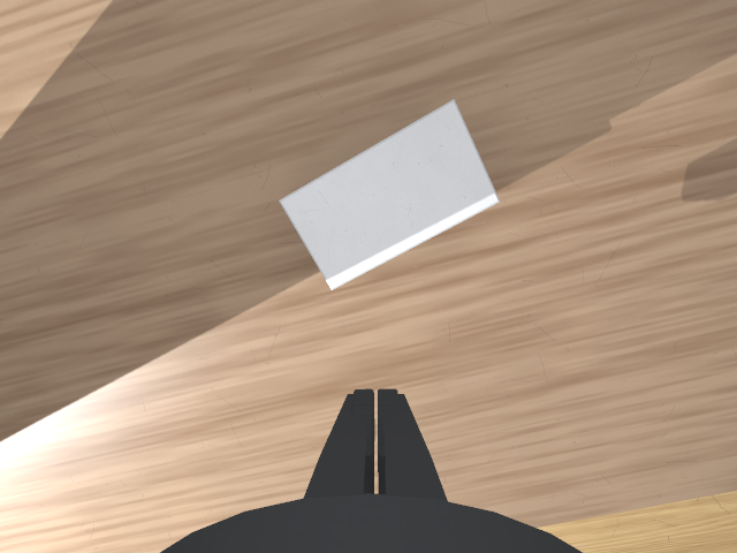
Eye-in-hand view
Input: what depth is pixel <19, 99> at
Output: approx. 6.0 in
Input: what depth is the box located at <392, 196> at
Output: approx. 5.2 in
Input: what depth is pixel <460, 426> at
Output: approx. 7.4 in
Input: what depth is pixel <325, 137> at
Output: approx. 6.1 in
